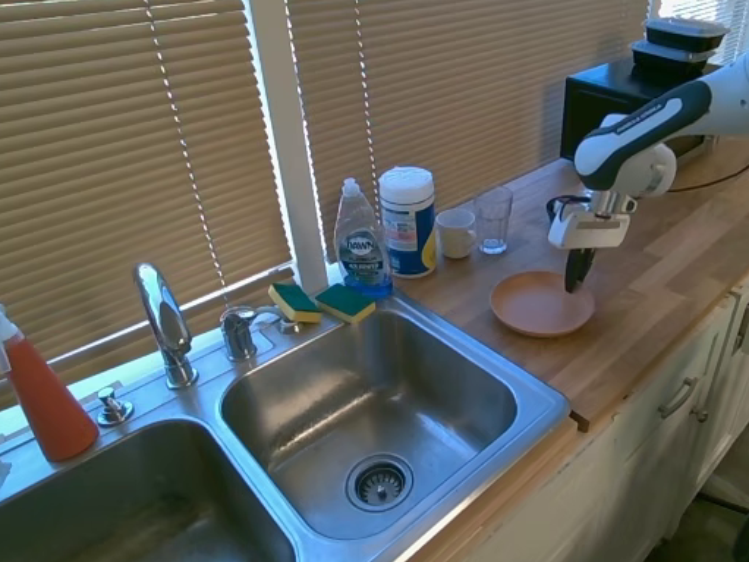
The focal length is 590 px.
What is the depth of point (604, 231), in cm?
112.3
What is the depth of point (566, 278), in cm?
114.3
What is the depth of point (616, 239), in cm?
116.0
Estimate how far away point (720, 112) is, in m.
0.795
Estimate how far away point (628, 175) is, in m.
0.938
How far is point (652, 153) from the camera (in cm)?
95.7
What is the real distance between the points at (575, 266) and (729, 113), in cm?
41.9
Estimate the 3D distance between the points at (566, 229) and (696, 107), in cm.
32.2
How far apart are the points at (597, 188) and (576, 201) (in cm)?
11.1
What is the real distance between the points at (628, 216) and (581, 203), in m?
0.132
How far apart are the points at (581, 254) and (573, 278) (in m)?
0.049
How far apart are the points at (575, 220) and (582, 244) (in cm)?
6.3
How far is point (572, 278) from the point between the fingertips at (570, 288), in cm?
3.5
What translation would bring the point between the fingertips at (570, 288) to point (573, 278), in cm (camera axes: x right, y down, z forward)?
0.0, -2.2, -2.8
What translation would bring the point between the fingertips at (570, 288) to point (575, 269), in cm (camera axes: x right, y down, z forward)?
0.1, -3.9, -3.6
